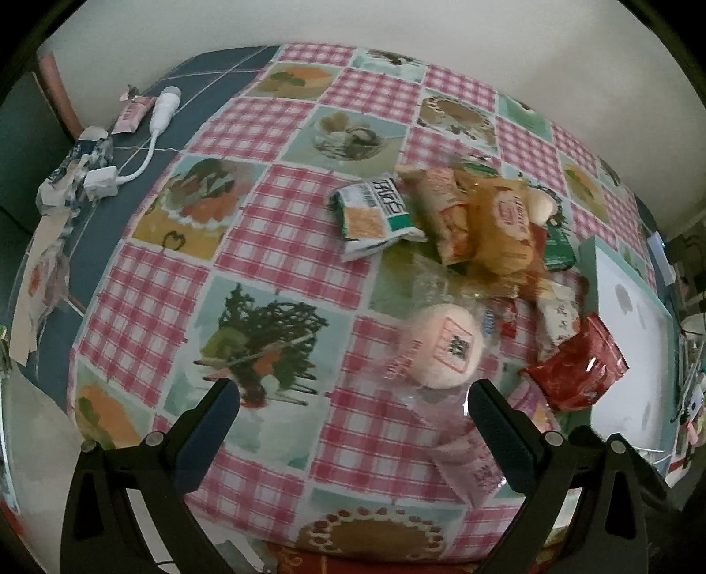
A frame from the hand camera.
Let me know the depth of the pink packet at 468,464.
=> Somewhere near 0.139m.
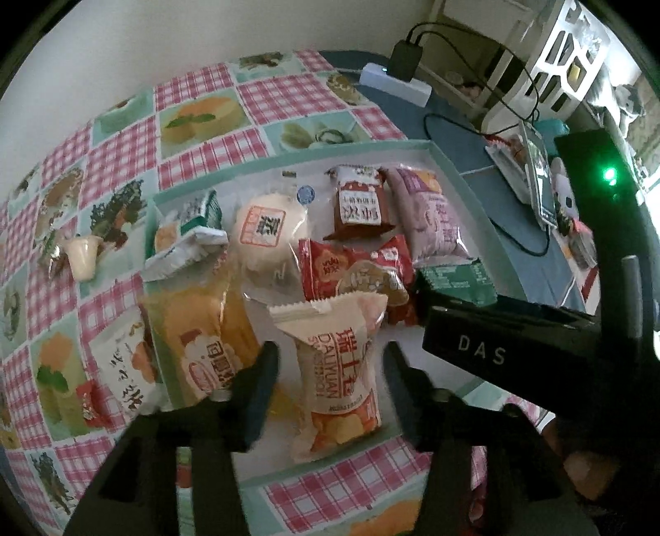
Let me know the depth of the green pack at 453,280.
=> Somewhere near 0.167m.
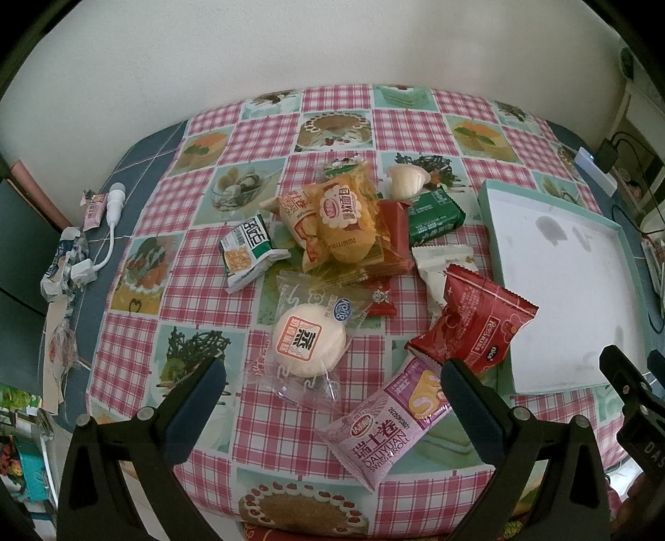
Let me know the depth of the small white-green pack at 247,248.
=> Somewhere near 0.232m.
